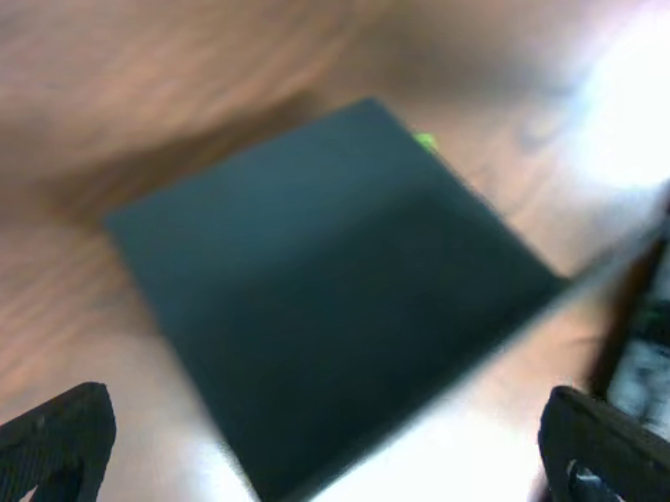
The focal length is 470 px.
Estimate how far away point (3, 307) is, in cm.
31.4
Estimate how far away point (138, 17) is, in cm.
38.4
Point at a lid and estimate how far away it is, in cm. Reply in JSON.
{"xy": [320, 278], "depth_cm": 26.8}
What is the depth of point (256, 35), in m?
0.41
